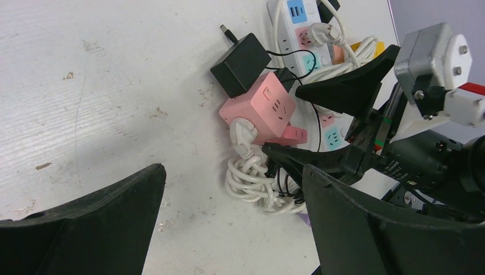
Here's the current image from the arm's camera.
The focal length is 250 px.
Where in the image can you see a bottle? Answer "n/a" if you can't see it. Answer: n/a
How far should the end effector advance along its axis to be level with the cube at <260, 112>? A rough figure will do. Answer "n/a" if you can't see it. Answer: Roughly 116 mm.
